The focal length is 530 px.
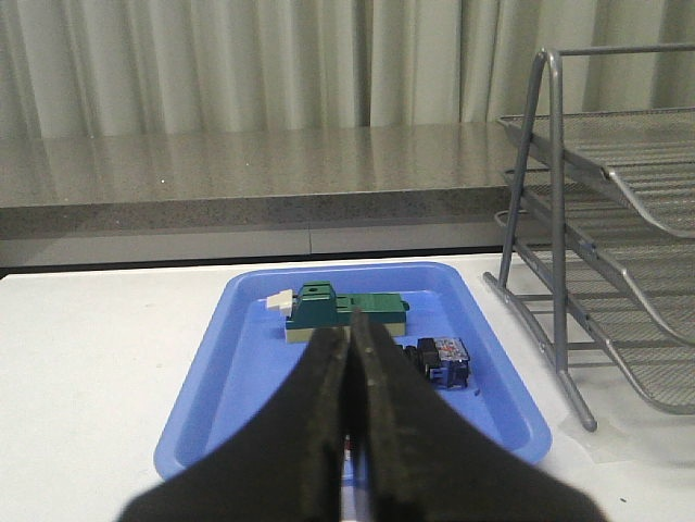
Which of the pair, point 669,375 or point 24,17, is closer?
point 669,375

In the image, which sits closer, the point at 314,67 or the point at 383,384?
the point at 383,384

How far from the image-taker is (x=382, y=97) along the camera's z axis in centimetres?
124.7

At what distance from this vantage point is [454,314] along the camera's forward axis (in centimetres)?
55.3

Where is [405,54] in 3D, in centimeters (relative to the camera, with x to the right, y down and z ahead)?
(13.0, -41.4, 121.8)

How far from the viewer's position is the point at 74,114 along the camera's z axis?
4.065 ft

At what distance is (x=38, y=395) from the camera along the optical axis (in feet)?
1.550

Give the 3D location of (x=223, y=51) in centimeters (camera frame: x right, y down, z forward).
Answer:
(-27.8, -41.1, 118.9)

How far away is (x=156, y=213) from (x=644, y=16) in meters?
1.144

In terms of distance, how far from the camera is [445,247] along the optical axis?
29.39 inches

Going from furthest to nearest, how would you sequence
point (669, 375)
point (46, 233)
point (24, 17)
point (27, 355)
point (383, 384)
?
point (24, 17) > point (46, 233) > point (27, 355) > point (669, 375) > point (383, 384)

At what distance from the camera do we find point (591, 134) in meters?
0.634

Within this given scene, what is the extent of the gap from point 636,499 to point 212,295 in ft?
1.549

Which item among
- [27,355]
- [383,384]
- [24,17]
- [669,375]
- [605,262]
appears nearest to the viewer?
[383,384]

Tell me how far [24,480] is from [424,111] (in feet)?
3.483

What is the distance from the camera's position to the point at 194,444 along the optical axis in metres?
0.387

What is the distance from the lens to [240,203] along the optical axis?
27.87 inches

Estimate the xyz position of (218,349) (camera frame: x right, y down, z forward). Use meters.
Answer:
(-0.119, 0.103, 0.491)

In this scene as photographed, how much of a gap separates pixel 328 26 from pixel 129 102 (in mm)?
490

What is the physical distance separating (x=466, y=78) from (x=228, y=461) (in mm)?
1287

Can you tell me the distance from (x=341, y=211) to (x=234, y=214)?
144 millimetres

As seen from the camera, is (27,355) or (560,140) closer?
(560,140)

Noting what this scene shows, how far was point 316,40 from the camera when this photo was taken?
123.7cm
